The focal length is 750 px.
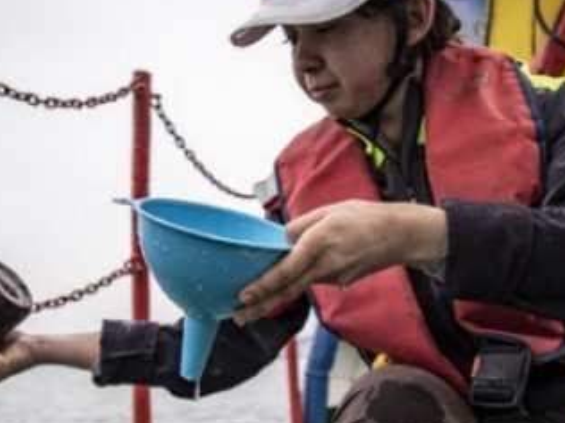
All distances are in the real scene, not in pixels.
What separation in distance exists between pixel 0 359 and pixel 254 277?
2.80 ft

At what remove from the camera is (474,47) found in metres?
1.69

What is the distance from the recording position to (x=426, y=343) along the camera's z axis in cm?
152

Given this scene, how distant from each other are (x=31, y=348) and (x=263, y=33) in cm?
87

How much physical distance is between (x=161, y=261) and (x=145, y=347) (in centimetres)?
68

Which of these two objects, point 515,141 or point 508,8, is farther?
point 508,8

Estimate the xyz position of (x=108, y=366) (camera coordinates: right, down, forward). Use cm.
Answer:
(-38, 34, 164)

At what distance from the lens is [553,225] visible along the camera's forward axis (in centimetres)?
116

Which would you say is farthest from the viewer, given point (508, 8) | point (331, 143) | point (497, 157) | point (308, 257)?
point (508, 8)

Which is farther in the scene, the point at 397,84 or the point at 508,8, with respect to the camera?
the point at 508,8

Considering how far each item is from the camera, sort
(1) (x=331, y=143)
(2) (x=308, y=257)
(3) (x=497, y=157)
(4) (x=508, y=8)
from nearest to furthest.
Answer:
(2) (x=308, y=257) < (3) (x=497, y=157) < (1) (x=331, y=143) < (4) (x=508, y=8)

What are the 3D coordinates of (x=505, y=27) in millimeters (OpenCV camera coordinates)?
(1428, -1176, 4776)

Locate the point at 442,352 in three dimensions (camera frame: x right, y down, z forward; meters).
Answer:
(0.34, 0.30, 1.57)

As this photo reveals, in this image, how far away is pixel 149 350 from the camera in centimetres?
164

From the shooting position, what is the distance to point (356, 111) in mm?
1628

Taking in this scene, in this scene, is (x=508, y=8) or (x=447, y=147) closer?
(x=447, y=147)

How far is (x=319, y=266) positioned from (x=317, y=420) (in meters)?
3.92

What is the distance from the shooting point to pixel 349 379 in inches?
191

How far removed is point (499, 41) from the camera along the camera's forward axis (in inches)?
190

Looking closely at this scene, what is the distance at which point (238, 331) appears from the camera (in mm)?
1733

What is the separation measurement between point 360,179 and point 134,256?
130 centimetres

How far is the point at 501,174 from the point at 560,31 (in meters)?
3.14

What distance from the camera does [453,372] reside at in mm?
1518
